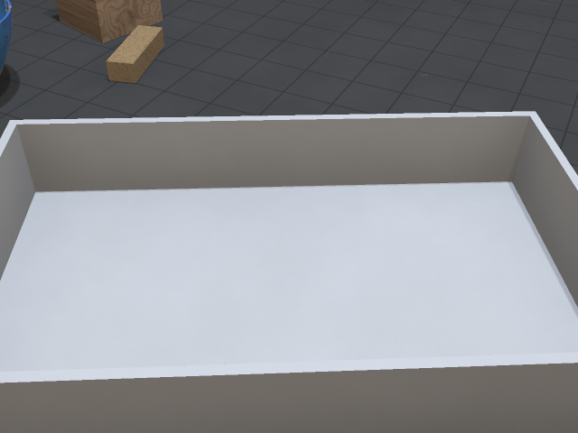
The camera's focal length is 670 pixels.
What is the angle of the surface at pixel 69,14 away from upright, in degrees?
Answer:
0 degrees.
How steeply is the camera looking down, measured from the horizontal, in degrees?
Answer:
39 degrees.
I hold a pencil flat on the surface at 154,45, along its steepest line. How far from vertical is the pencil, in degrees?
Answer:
1 degree.
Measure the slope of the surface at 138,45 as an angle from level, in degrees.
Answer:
1 degree.
